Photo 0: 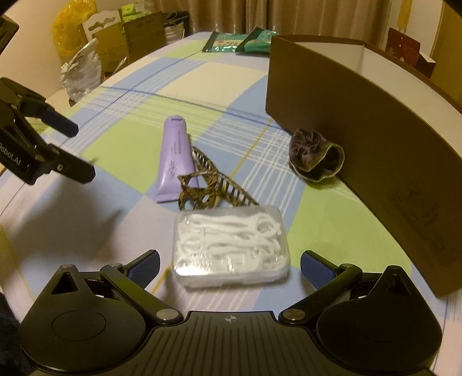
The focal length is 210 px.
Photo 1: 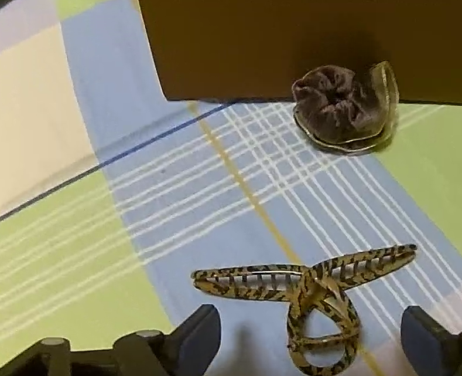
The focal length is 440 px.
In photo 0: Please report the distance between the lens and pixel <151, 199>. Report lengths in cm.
20.4 cm or so.

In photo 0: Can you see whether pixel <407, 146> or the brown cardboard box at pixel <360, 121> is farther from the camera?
The brown cardboard box at pixel <360, 121> is further.

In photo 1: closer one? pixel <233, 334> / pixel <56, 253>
Pixel <233, 334>.

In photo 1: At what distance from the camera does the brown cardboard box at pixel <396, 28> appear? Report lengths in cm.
Looks like 20.8 cm.

